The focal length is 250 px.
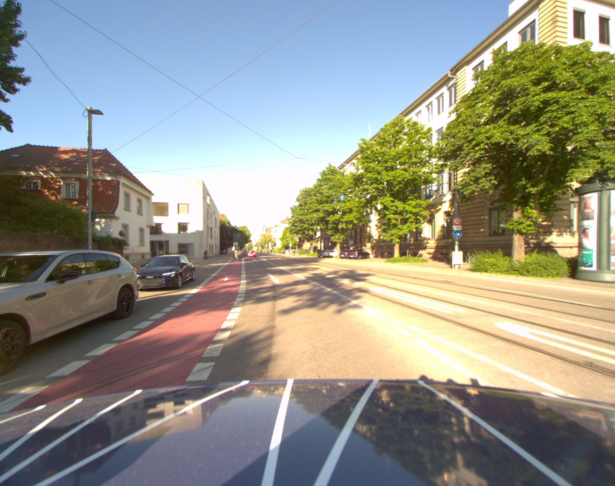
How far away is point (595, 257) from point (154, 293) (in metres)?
19.1

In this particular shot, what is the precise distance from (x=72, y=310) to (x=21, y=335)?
959mm

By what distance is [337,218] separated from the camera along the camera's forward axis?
125ft

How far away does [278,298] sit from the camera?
8.63 m

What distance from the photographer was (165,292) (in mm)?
10000

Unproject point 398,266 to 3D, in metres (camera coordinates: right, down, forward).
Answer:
(8.22, 2.19, 23.73)

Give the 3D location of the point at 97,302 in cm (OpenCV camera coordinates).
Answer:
(-430, 121, 482)

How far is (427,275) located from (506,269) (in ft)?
14.1

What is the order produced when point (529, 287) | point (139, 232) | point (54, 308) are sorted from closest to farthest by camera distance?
point (54, 308) < point (529, 287) < point (139, 232)

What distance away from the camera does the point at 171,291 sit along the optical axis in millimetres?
10332

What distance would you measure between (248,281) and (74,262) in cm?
863

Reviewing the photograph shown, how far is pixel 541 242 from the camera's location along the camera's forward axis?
1908cm

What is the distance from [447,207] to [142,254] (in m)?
32.8

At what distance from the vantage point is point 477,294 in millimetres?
9273

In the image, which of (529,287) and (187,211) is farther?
(187,211)

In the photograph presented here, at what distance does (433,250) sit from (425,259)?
3385mm

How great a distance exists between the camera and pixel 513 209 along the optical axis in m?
15.2

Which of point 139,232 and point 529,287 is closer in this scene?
point 529,287

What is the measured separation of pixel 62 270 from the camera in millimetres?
4535

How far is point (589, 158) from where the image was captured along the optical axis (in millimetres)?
11998

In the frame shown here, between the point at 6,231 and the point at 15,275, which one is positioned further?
the point at 6,231

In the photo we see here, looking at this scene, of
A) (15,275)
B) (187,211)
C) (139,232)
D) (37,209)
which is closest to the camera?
(15,275)

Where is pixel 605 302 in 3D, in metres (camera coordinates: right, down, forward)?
(9.09, 1.83, 8.35)
